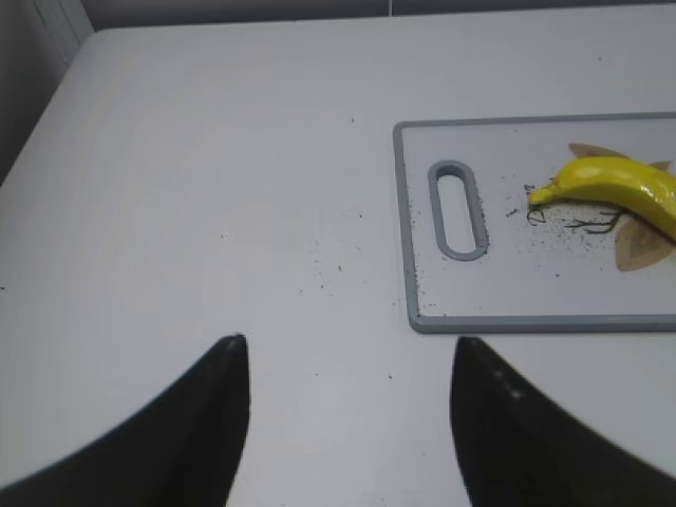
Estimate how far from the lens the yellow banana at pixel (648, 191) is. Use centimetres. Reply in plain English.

The camera depth at the yellow banana at pixel (648, 191) is 40.3 centimeters.

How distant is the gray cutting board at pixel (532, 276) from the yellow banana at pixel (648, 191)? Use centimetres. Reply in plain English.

The yellow banana at pixel (648, 191) and the gray cutting board at pixel (532, 276) sit about 11.2 centimeters from each other.

